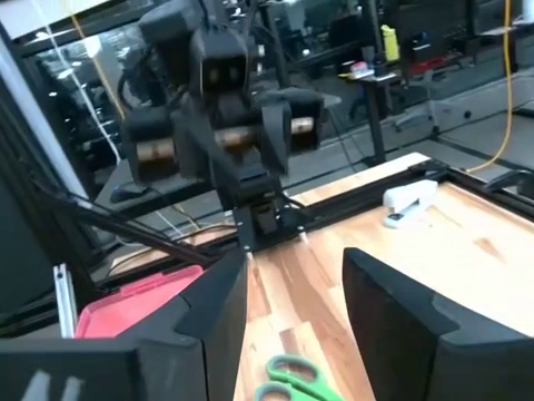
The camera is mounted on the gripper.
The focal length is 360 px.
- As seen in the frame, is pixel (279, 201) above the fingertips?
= yes
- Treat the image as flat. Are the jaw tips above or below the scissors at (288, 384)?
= above
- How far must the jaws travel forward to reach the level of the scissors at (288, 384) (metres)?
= 0.206
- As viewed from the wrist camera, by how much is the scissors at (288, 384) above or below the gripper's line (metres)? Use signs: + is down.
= 0.276
